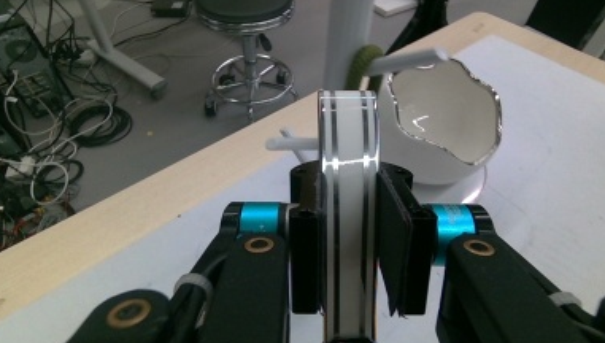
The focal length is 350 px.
measured distance the point at (588, 23) to the bowl located at (445, 127): 1863 millimetres
measured distance the point at (294, 16) to the point at (153, 50): 794 millimetres
measured distance the point at (431, 197) to the point at (131, 61): 1534 millimetres
measured distance the point at (157, 319) to the point at (299, 289): 36 millimetres
the bowl located at (445, 127) depth: 381 millimetres
sensor-to-point at (294, 16) distance: 1983 millimetres
closer one (the point at (431, 197), the point at (153, 50)): the point at (431, 197)
viewer distance to the point at (299, 289): 84 millimetres
